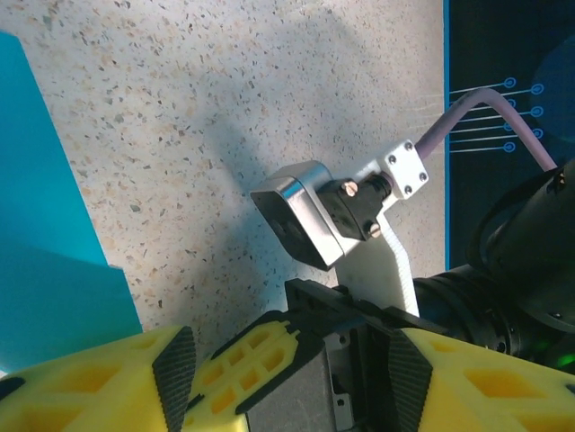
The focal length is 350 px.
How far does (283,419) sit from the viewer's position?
0.394 ft

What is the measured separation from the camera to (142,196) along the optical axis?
14.3 centimetres

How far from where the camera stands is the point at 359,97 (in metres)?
0.312

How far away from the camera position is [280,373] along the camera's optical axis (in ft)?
0.408

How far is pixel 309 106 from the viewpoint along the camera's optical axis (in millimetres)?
245

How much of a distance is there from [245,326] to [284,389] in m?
0.077

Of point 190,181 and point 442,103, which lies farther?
point 442,103

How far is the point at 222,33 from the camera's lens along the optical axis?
177mm

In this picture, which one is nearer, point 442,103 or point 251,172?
point 251,172

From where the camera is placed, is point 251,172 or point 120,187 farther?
point 251,172

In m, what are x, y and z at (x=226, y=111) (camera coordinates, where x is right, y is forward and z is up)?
(-0.031, 0.181, 0.054)

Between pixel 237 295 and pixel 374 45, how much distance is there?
0.923 feet

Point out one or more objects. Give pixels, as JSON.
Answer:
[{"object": "paper", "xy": [45, 269]}]

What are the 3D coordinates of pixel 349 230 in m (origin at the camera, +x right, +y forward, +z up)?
(0.023, 0.131, -0.006)

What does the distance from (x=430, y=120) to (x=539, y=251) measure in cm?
42.3

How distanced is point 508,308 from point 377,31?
29.0 cm

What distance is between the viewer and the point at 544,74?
0.576 m

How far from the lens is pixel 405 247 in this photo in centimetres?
42.6
